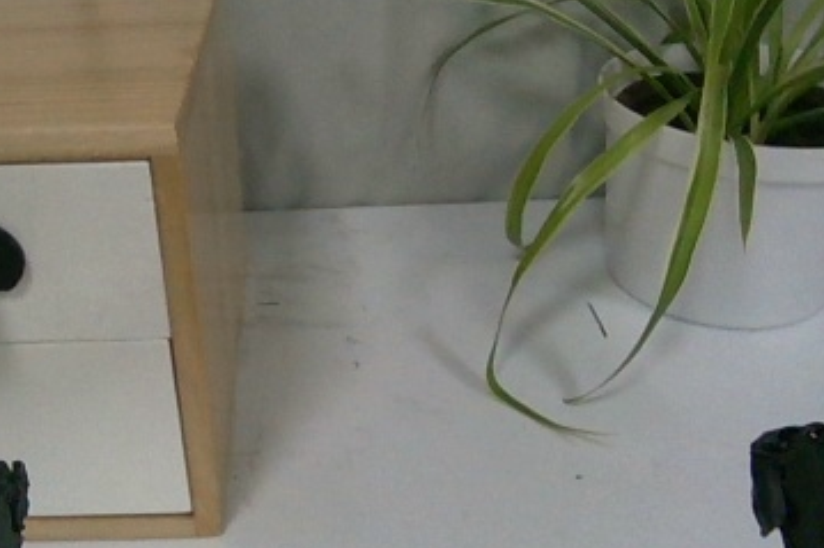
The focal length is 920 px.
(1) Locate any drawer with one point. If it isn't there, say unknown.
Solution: (88,239)
